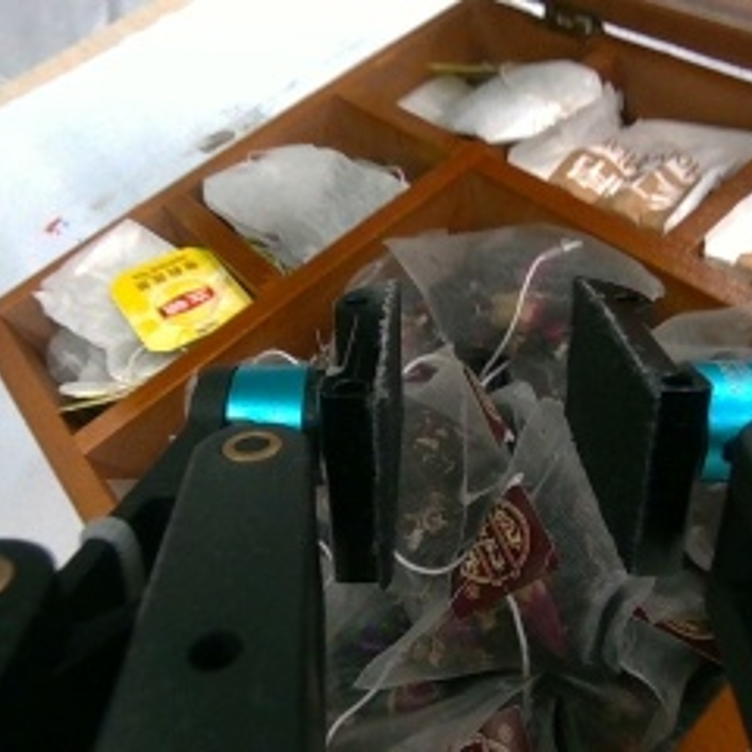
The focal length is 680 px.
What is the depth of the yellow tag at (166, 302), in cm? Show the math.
Physical size ≈ 2.8 cm
Endpoints: (129, 323), (228, 269)
Apparent size = √((228 − 129)² + (323 − 269)²) = 113 px
Depth = focal length × physical size / apparent size = 680 × 2.8 / 113 = 16.8 cm
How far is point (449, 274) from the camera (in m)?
0.17
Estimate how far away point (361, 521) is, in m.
0.08
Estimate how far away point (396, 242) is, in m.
0.17
